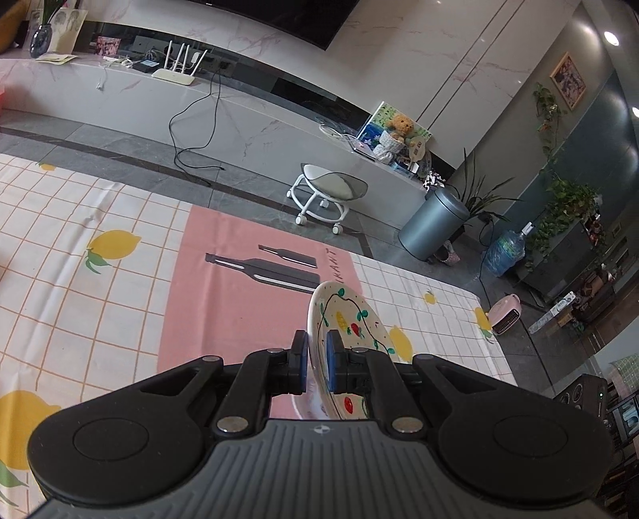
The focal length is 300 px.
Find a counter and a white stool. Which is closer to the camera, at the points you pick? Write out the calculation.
Counter: at (100, 223), depth ≈ 30.6 cm
White stool: at (326, 191), depth ≈ 119.2 cm
Comparison: 30.6 < 119.2
Closer: counter
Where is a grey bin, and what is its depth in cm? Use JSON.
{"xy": [431, 223], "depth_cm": 153.2}
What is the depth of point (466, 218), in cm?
147.5
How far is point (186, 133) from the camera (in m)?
1.166
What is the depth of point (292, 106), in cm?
140.5
